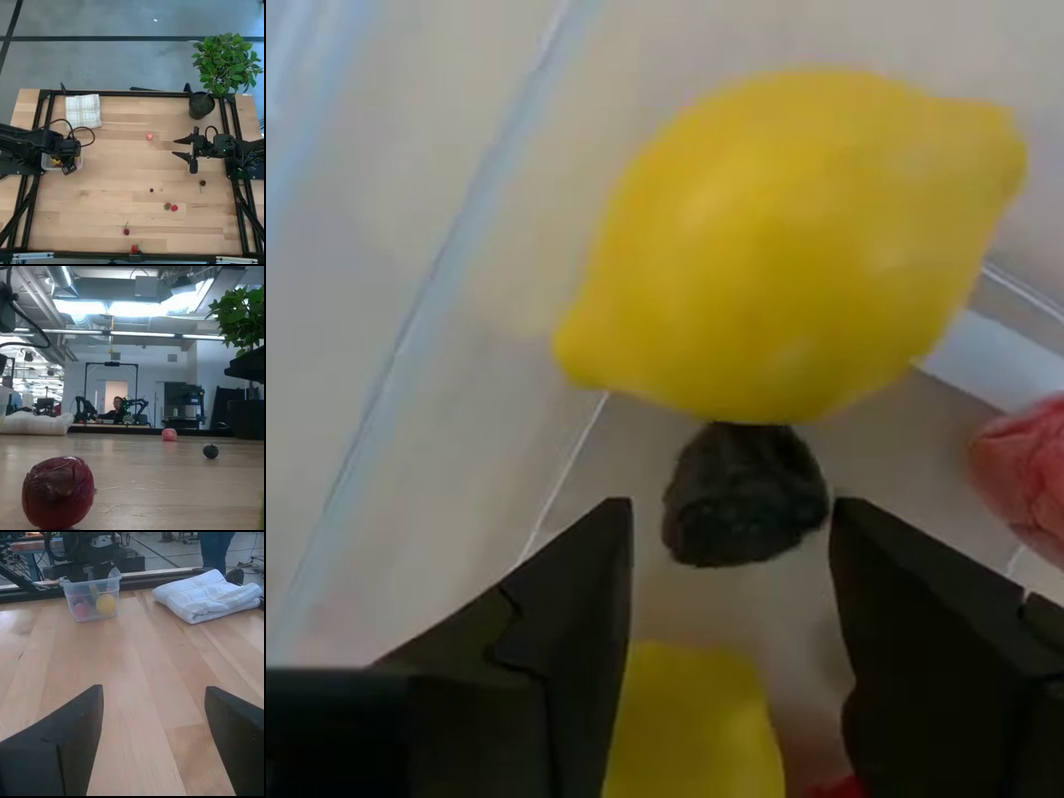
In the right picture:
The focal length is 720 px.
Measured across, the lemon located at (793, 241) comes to 4.7 cm.
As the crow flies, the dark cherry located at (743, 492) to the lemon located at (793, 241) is 3.5 cm.
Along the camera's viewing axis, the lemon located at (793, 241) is 8.1 cm out.
